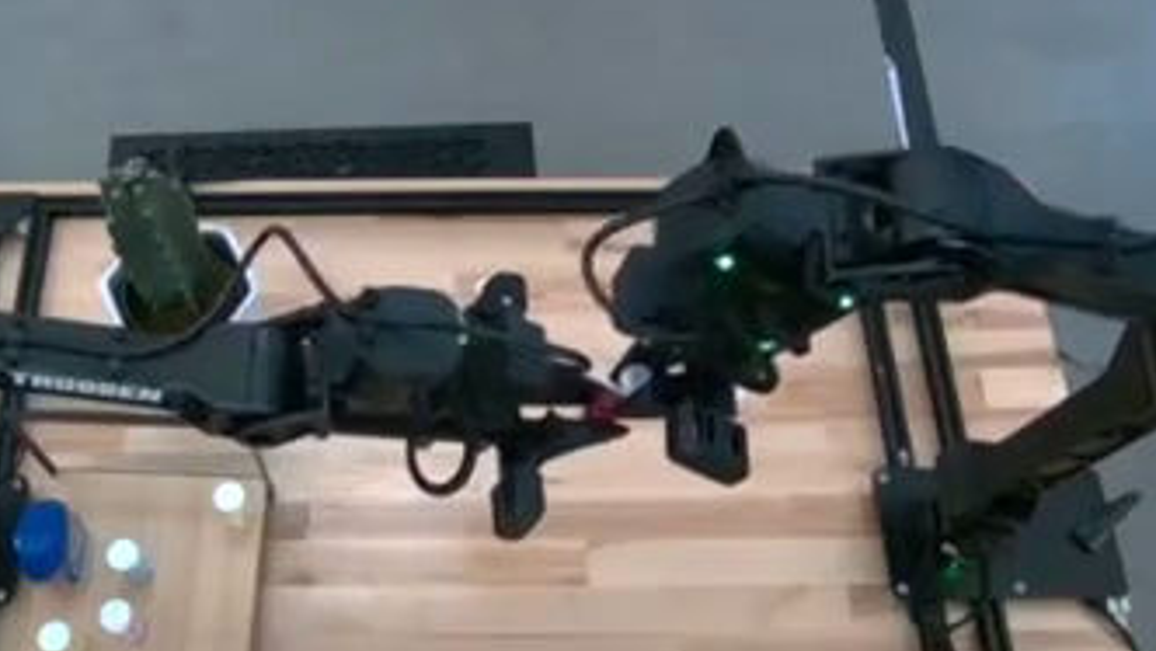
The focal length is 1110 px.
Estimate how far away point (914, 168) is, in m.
0.57
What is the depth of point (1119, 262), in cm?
58.8
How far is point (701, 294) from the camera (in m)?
0.66
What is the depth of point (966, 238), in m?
0.55
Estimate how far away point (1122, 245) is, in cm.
59.5
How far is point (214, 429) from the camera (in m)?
0.72
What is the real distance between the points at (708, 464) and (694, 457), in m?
0.01
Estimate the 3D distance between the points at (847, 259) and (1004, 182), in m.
0.09
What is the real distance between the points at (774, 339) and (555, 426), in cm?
15.8
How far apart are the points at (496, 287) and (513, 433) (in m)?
0.11
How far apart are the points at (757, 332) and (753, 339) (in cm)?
0.6
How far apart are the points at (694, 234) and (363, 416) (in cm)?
24.9
